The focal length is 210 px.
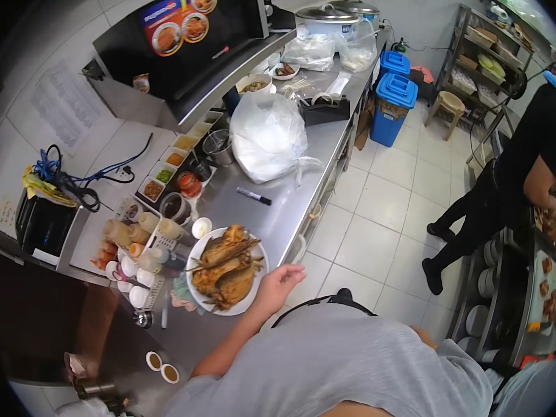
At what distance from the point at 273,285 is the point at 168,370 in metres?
0.530

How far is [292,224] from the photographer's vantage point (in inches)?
25.73

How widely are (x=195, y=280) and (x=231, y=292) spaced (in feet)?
0.391

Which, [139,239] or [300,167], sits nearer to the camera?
[139,239]

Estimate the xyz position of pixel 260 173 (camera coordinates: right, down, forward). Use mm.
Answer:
(-59, -117, 708)

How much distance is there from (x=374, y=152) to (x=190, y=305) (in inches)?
70.39

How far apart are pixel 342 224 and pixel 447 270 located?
0.903 metres

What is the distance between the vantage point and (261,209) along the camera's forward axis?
2.247 ft

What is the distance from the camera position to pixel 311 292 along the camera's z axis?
52.25 inches

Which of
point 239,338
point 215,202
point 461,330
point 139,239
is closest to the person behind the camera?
point 239,338

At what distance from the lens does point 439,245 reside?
126.0 centimetres

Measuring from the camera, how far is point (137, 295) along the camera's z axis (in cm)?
55.5

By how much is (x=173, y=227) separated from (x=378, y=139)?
178.5 centimetres

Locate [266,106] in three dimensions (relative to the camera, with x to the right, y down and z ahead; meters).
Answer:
(-0.049, -0.401, 0.775)

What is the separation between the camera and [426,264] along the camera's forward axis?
1214mm

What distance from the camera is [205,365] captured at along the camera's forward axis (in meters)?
0.312

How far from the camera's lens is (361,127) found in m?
1.796

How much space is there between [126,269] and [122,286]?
7.8 cm

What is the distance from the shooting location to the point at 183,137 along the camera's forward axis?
78.8cm

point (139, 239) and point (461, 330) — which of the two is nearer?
point (139, 239)

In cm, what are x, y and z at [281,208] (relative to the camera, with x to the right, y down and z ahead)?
(1.0, 0.0, 67.8)

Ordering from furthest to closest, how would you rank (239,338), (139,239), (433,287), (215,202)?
(433,287) > (215,202) > (139,239) > (239,338)

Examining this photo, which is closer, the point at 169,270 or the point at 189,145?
the point at 169,270
